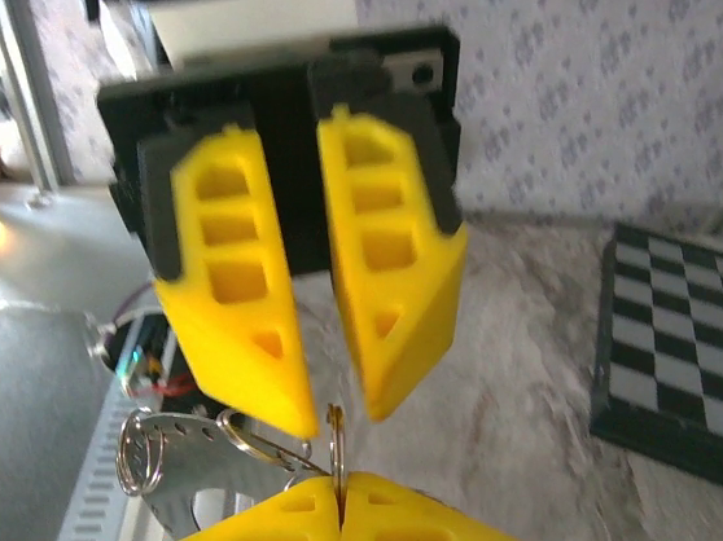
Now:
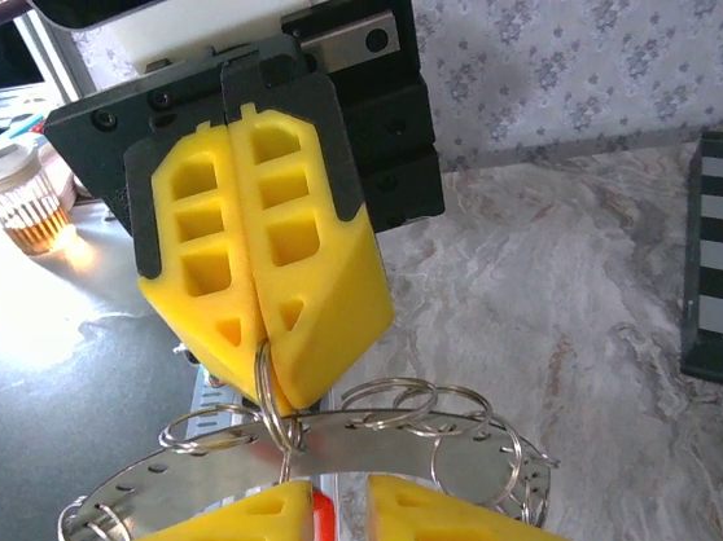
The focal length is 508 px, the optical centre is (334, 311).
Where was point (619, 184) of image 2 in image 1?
[545, 256]
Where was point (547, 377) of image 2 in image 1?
[471, 425]
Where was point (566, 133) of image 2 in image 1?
[502, 203]
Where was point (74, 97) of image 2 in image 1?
[23, 72]
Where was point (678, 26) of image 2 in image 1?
[604, 128]
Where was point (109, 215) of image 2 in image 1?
[35, 201]
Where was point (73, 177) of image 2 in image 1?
[0, 155]
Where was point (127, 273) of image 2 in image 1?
[49, 264]
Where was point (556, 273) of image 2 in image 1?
[485, 328]
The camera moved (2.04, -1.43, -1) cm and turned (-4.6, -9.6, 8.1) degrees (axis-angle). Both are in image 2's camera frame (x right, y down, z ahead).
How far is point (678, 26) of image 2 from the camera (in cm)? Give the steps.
Match in image 1: (604, 128)
Lens distortion: small
With the camera's turn undone = (604, 128) rotated by (4.6, 9.6, -8.1) degrees = (701, 8)
Disparity in x = 701 - 678 = 23 px
Pixels from centre = 701 - 334 = 367 px
Depth = (focal length · move right - pixels from centre · move ahead) / disparity = (508 · 2.04 - 367 · (-1)) / 23 = (1036.32 - (-367)) / 23 = 1403.32 / 23 = 61.0 cm
